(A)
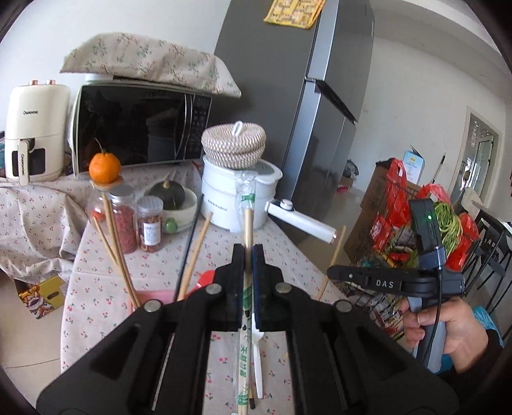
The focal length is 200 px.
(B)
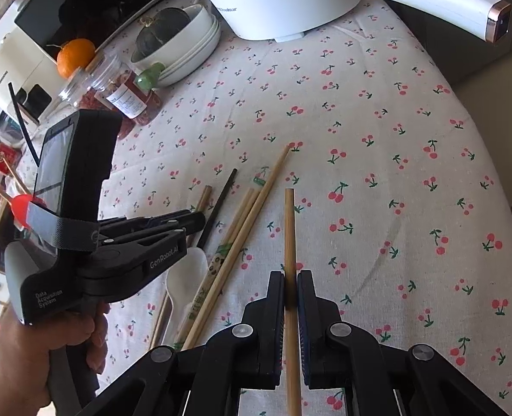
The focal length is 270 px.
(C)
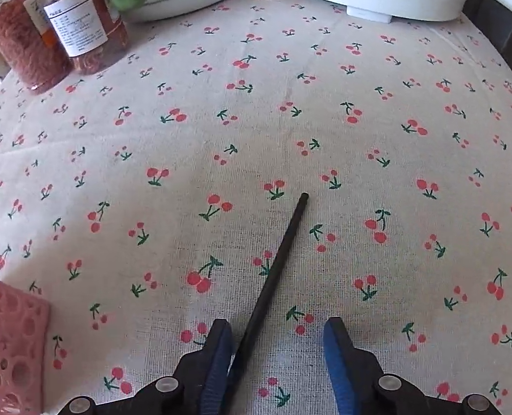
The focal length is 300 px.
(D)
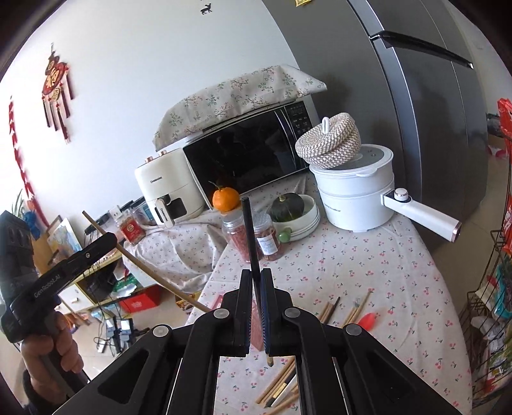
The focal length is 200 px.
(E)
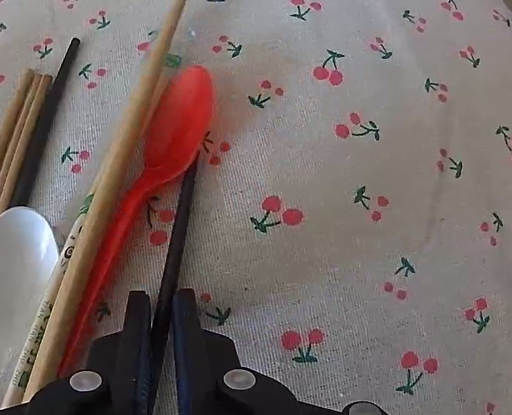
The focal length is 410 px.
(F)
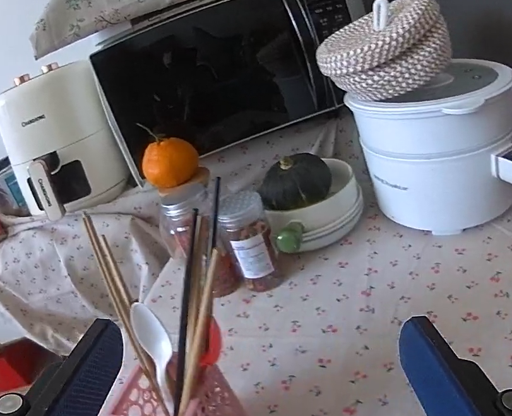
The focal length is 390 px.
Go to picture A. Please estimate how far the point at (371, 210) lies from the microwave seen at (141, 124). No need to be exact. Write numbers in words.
One thousand one hundred eighty-four millimetres

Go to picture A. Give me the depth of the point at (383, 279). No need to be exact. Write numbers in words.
One hundred forty-two millimetres

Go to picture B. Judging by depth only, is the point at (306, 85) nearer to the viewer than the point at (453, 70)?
Yes

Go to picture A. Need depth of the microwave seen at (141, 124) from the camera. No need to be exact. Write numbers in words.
Four hundred eighty-four millimetres

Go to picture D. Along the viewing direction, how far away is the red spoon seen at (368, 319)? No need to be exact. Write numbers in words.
Two hundred seventy-four millimetres

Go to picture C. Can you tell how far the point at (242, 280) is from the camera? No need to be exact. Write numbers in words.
One hundred thirty-one millimetres

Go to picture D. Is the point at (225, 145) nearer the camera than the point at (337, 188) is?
No

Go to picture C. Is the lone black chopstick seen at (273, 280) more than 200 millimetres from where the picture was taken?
No

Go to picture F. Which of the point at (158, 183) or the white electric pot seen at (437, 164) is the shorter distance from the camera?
The white electric pot seen at (437, 164)

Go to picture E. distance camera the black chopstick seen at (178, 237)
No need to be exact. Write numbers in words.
One hundred thirty-three millimetres

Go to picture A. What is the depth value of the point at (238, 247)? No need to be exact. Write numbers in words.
One hundred nineteen millimetres

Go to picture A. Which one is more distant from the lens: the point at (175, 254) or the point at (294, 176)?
The point at (294, 176)

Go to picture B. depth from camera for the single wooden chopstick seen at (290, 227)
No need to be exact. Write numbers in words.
One hundred thirty-nine millimetres

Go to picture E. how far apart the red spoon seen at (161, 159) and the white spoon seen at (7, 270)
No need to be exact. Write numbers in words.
Sixty-six millimetres

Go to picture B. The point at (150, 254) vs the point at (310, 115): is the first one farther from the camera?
No

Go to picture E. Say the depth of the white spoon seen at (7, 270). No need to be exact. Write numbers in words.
One hundred fifteen millimetres

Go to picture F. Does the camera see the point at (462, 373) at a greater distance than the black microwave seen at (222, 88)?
No

